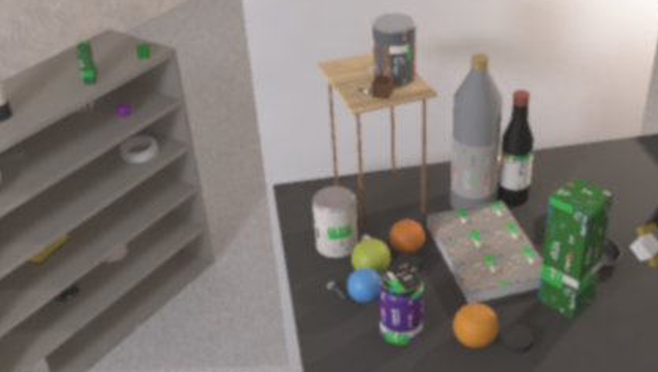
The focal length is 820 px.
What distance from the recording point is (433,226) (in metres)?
1.489

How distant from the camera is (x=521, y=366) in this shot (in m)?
1.237

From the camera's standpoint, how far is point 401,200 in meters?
1.600

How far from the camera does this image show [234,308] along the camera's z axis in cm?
248.9

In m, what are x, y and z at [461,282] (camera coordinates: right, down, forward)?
(0.224, 0.164, 1.378)

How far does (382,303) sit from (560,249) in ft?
0.953

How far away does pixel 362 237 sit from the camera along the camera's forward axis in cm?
149.8

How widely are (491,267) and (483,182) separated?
0.612ft

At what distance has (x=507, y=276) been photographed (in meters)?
1.366

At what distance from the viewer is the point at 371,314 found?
53.27 inches

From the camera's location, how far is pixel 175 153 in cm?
236.0

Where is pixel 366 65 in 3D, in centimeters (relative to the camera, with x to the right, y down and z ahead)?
(7.0, -22.0, 150.1)

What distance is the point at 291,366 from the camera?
228.4cm

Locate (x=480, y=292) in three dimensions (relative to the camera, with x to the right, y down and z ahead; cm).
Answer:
(25.1, 17.6, 134.7)
